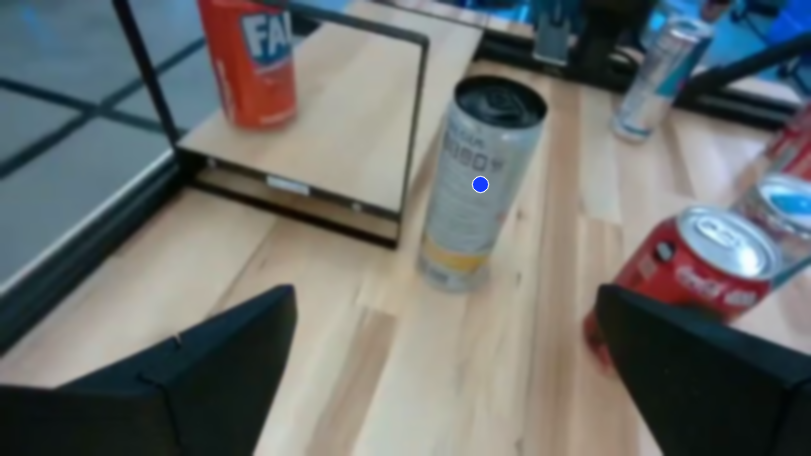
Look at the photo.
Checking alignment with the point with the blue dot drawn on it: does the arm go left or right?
right

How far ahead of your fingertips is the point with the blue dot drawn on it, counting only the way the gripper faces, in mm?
approximately 143 mm

